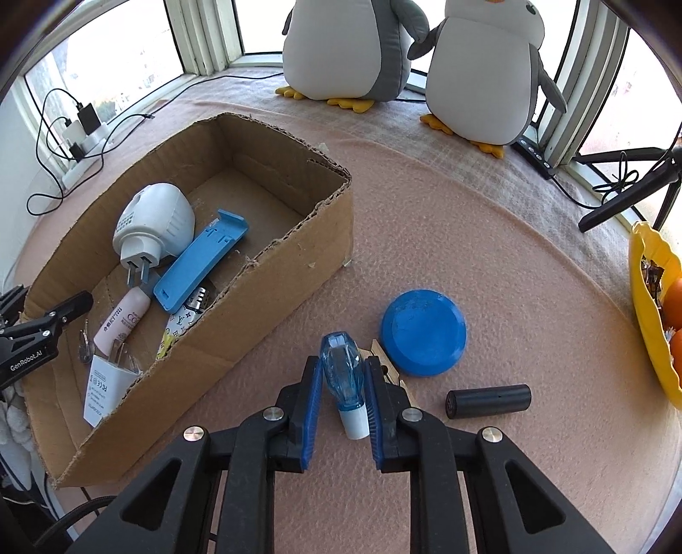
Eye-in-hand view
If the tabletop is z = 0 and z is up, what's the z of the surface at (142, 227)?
approx. 53 millimetres
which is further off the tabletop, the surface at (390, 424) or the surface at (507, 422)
the surface at (390, 424)
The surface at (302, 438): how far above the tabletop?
approx. 63 millimetres
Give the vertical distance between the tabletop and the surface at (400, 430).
approx. 60 millimetres
